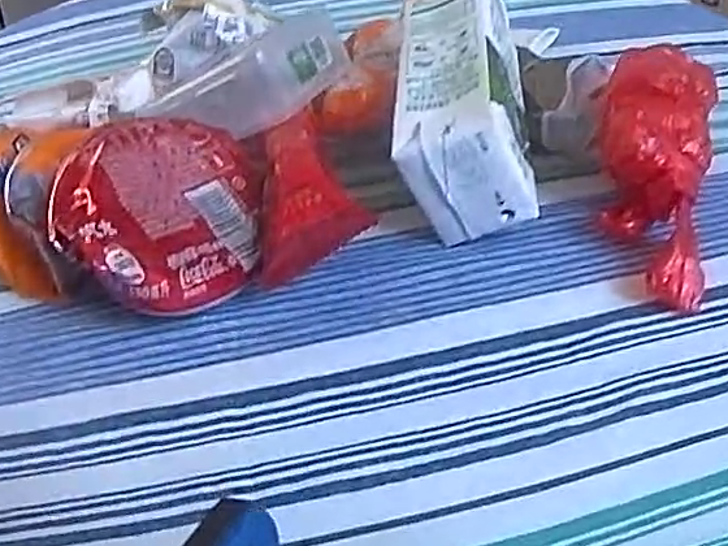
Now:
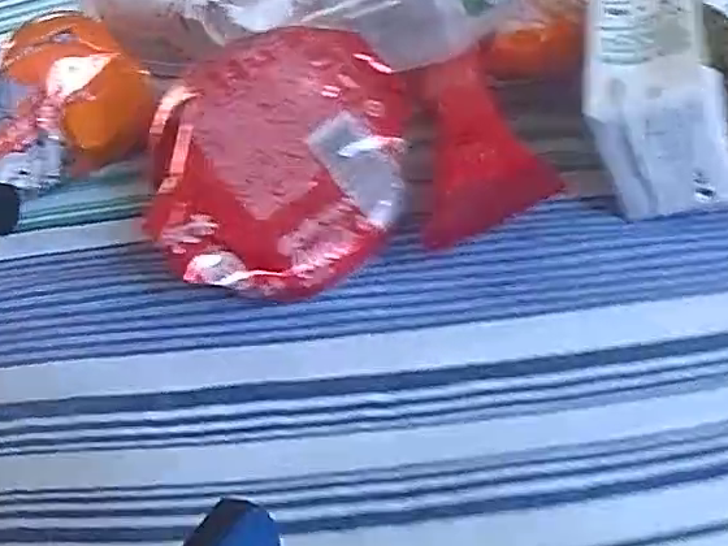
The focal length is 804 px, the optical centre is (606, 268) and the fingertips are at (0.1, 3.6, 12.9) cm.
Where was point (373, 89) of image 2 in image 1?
[220, 153]
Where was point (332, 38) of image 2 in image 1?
[182, 113]
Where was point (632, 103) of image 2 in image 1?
[430, 142]
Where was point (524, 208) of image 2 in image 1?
[346, 243]
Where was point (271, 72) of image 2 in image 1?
[131, 146]
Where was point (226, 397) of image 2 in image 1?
[112, 425]
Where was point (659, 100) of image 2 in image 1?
[453, 137]
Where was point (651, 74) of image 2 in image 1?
[448, 115]
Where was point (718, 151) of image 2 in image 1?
[514, 176]
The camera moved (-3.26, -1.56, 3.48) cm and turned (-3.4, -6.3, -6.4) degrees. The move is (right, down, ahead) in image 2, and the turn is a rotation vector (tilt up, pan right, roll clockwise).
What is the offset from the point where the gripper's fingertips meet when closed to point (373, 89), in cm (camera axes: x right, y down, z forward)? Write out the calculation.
Same point in image 1: (220, 153)
Lens distortion: too large to triangulate
Depth by eye ≈ 25.1 cm
Right of the camera ≈ -7.6 cm
Down from the camera ≈ -5.9 cm
From the fingertips = (right, down, depth) − fingertips = (-7.6, -5.9, 25.1) − (0.1, 3.6, 12.9) = (-7.7, -9.5, 12.2) cm
Would closing now pinch that exact spot? no
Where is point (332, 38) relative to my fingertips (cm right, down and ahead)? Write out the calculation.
Same point in image 1: (182, 113)
Lens distortion: too large to triangulate
Depth by eye ≈ 25.2 cm
Right of the camera ≈ -9.2 cm
Down from the camera ≈ -7.8 cm
From the fingertips = (right, down, depth) − fingertips = (-9.2, -7.8, 25.2) − (0.1, 3.6, 12.9) = (-9.3, -11.4, 12.3) cm
Would closing now pinch that exact spot? no
